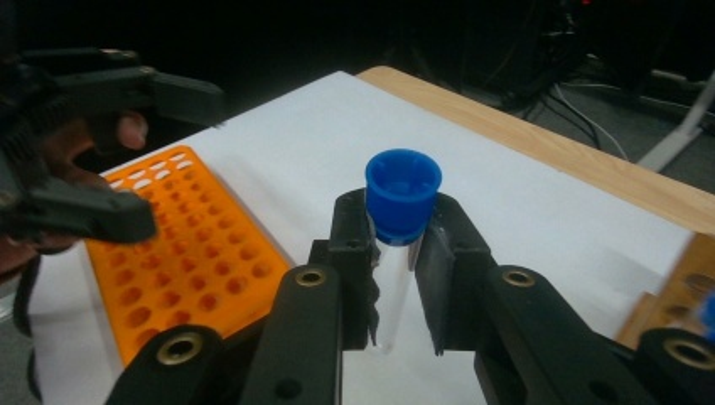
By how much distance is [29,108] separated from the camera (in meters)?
0.171

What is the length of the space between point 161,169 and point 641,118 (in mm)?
1854

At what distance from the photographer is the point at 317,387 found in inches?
1.87

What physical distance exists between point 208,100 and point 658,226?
0.401 metres

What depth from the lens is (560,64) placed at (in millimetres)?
1733

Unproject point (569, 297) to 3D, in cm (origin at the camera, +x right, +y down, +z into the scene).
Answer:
(17.3, 7.8, 29.7)

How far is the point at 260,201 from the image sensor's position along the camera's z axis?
0.415m

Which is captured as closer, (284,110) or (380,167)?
(380,167)

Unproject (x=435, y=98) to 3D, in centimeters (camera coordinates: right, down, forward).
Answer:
(12.7, -16.6, 58.7)

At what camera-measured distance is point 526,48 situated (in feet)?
4.785

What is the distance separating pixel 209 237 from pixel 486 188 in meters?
0.285

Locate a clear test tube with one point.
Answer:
[392, 296]

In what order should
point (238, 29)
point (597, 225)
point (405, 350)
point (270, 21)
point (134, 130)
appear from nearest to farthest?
point (134, 130), point (405, 350), point (597, 225), point (238, 29), point (270, 21)

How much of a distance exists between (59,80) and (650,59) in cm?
176.2

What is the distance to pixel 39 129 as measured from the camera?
17.4 cm

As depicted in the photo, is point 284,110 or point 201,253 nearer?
point 201,253

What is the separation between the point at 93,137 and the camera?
0.202m

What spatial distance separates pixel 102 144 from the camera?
0.673ft
